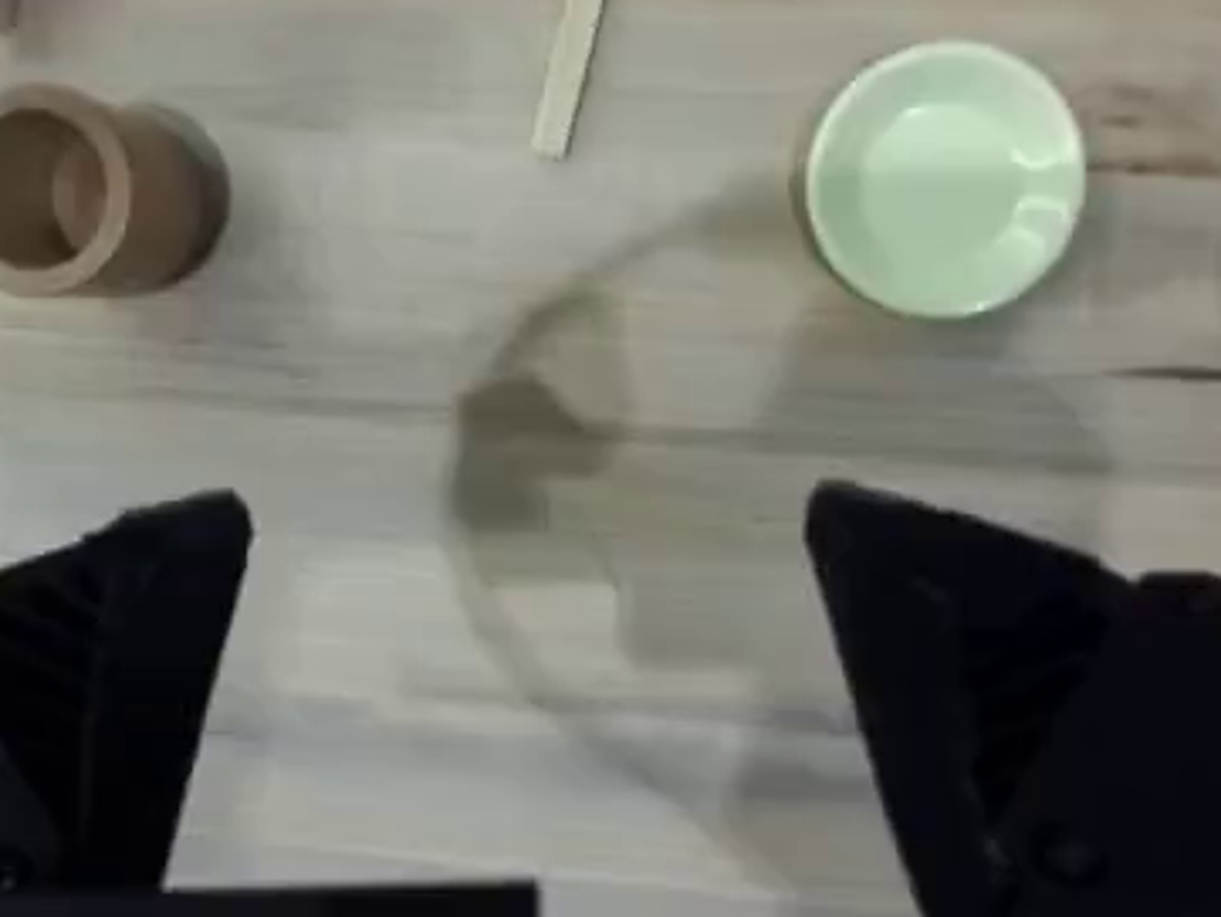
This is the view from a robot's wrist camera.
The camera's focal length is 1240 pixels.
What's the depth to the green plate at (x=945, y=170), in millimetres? Looks like 367 millimetres.
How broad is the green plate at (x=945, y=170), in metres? Maybe 0.079 metres.
